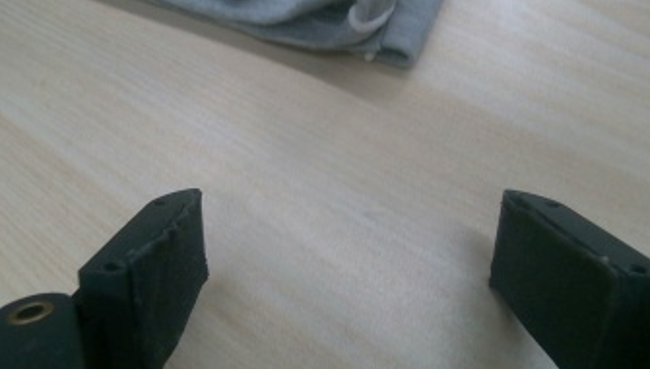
Estimate depth: the surface at <243, 67>. 14.2cm
Estimate depth: the surface at <482, 76>. 13.7cm
Estimate depth: the surface at <138, 164>. 12.6cm
Estimate depth: the surface at <251, 220>. 11.7cm
Estimate depth: the surface at <245, 189>. 12.1cm
Estimate depth: the surface at <78, 140>. 13.0cm
Camera distance of the surface at <377, 338>? 10.3cm
Using depth, how far is the surface at <251, 220> from the surface at <243, 67>? 5.6cm
